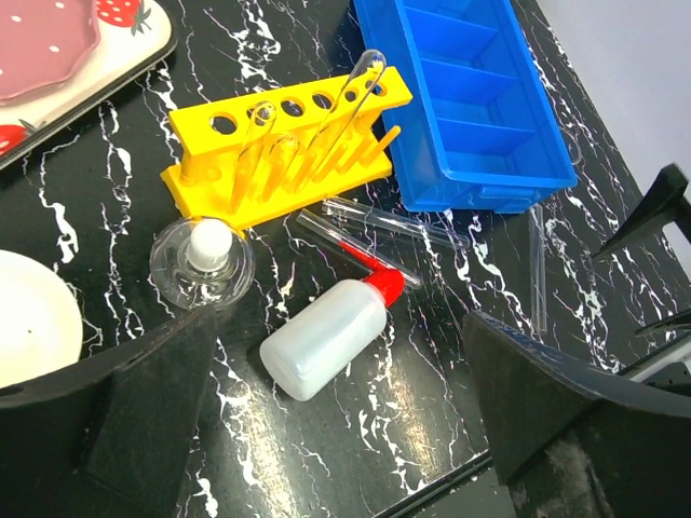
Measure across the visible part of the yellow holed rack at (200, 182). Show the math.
True size ≈ 11.3 cm
Opposite edges: (276, 89), (302, 207)
Size in the image = √((302 - 276)² + (207 - 89)²) = 121 px
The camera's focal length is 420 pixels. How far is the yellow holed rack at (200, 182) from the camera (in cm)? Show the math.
Depth = focal length · true size / size in the image = 420 · 11.3 / 121 = 39.2 cm
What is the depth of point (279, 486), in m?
0.334
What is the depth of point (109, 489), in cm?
8.1
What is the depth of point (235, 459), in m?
0.329
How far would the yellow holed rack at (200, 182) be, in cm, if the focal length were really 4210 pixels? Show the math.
Depth = focal length · true size / size in the image = 4210 · 11.3 / 121 = 393.2 cm
